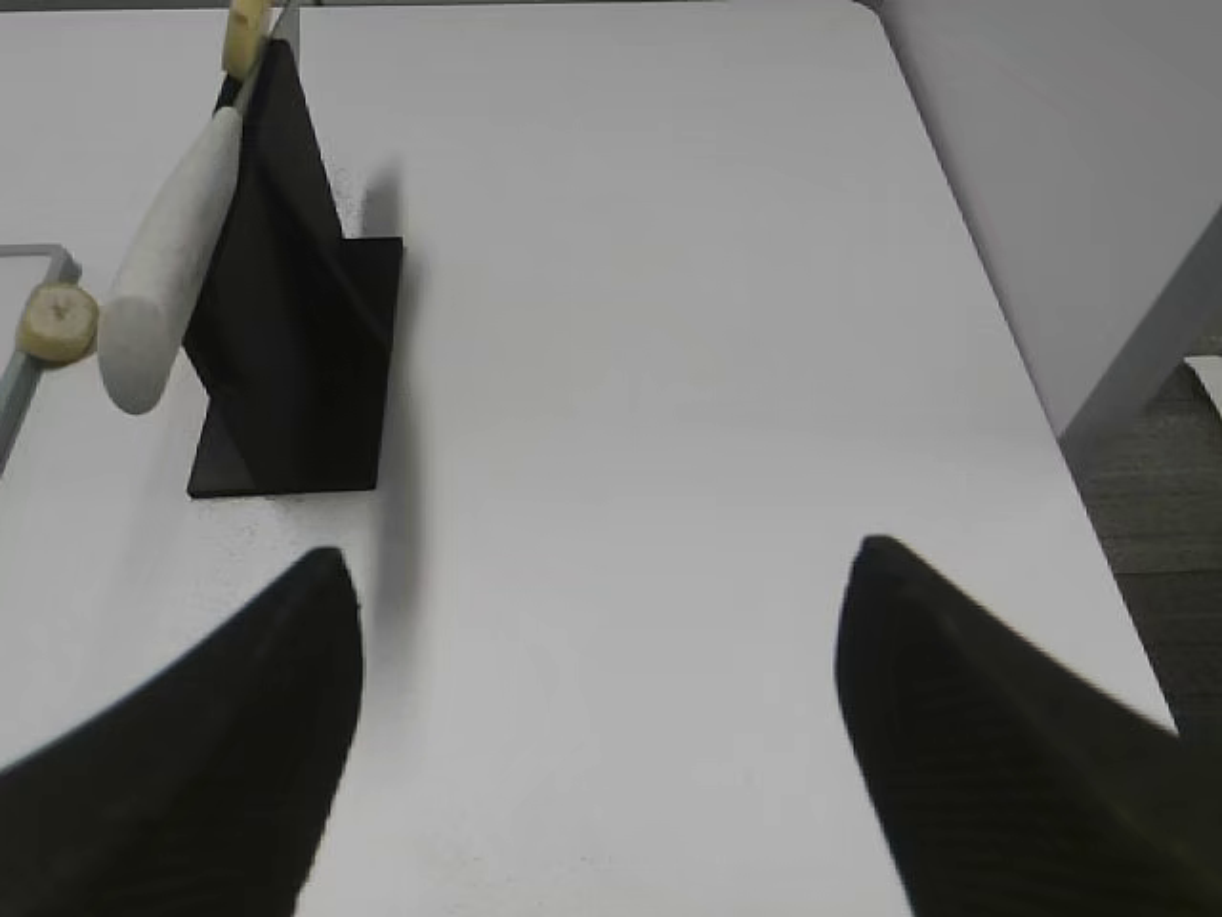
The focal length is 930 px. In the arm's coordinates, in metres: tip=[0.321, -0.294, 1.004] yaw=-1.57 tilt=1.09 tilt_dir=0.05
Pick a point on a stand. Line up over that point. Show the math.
Stand: pixel (289, 325)
Going straight down, the gripper lands: below the image
Gap right in the image: about -0.140 m
Gap up in the image: about 0.215 m
Image right, in the arm's axes = (cos(yaw), sin(yaw)) = (cos(-1.57), sin(-1.57)) = (0.001, -1.000)
Image up, in the arm's axes = (-sin(yaw), cos(yaw)) = (1.000, 0.001)
Move = gap right * image right + gap up * image up = -0.140 * (0.001, -1.000) + 0.215 * (1.000, 0.001) = (0.215, 0.140) m
Goal = tip + move = (0.321, -0.294) + (0.215, 0.140) = (0.536, -0.154) m
Distance to move = sqrt(0.215^2 + 0.140^2) = 0.257 m
Lined up already (within 0.02 m)? 0.257 >= 0.02, so no
